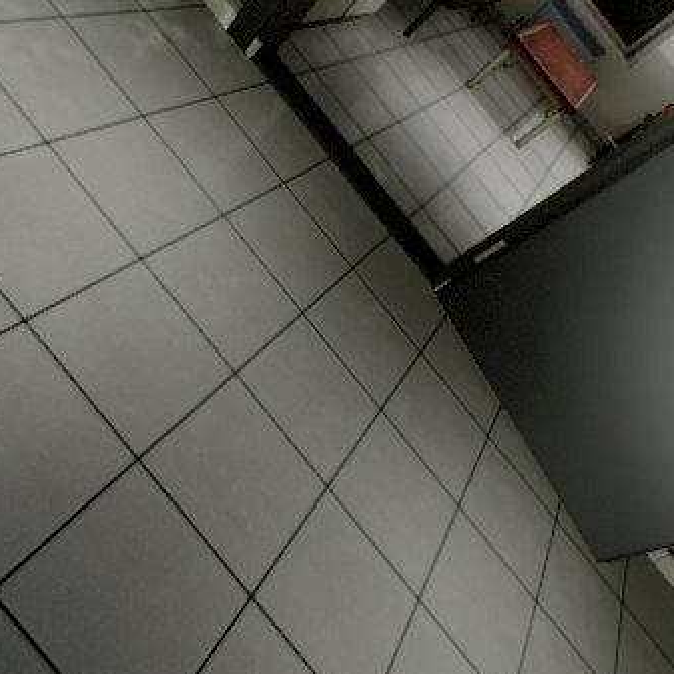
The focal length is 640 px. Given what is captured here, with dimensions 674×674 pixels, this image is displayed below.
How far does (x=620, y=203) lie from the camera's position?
2.74 meters

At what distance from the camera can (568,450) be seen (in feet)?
10.1

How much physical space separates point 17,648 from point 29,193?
1.29 meters

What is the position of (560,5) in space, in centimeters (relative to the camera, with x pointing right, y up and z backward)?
(231, 349, -688)

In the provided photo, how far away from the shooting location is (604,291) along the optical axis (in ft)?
9.35

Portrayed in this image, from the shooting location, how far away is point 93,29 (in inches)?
98.4

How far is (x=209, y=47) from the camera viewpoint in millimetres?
3028

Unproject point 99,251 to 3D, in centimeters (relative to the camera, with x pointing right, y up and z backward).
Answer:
(-77, 28, -200)

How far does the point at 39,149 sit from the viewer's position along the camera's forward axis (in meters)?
2.02

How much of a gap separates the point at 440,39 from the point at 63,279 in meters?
4.74

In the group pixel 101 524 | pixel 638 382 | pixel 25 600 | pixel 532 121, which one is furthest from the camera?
pixel 532 121

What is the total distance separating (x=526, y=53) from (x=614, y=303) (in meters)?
3.06

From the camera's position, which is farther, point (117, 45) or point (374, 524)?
point (117, 45)

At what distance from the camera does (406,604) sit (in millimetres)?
2218

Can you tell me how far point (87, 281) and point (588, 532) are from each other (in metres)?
2.51

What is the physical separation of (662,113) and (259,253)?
585 cm

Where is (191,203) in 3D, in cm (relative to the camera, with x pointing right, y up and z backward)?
(-57, 52, -241)

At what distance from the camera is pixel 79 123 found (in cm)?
220

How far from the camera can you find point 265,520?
198cm

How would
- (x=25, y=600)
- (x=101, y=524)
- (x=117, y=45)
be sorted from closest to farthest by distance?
(x=25, y=600)
(x=101, y=524)
(x=117, y=45)

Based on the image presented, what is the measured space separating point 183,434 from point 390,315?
134 cm

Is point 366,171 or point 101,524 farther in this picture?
point 366,171

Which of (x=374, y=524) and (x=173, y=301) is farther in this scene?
(x=374, y=524)
